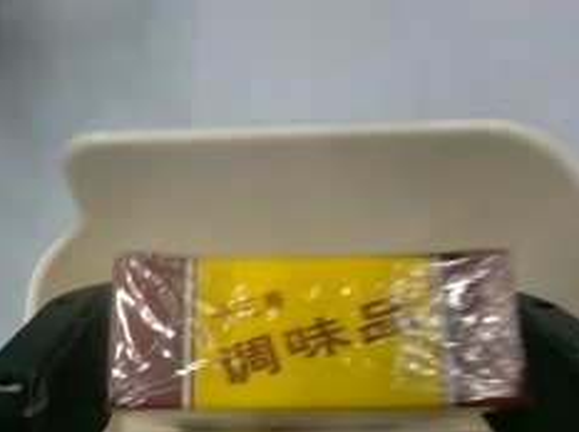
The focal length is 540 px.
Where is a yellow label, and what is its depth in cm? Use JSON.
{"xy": [316, 328], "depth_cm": 7.7}
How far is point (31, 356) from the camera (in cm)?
7.1
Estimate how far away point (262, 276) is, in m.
0.079
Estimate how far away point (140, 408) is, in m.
0.067
